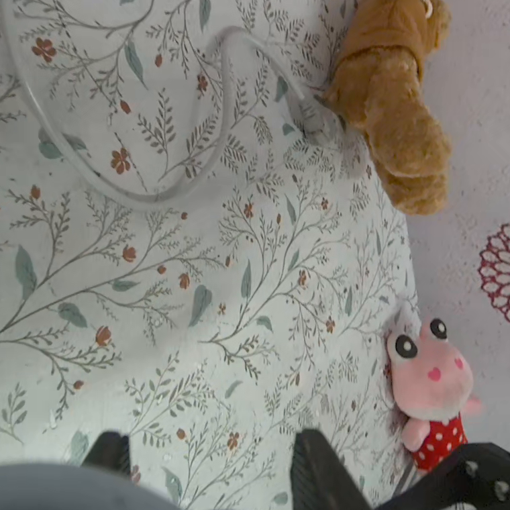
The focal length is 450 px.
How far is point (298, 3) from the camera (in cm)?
47.6
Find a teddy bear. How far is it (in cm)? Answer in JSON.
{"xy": [402, 15], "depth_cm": 50.3}
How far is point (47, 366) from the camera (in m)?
0.260
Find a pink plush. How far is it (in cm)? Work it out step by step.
Position in the image: (429, 365)
Opposite edges: (396, 404), (472, 382)
Size in the image = √((472 - 396)² + (404 - 382)²) = 79 px
Actual size ≈ 9.9 cm
Depth = focal length · actual size / size in the image = 450 · 9.9 / 79 = 56.4 cm
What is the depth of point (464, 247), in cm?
70.4
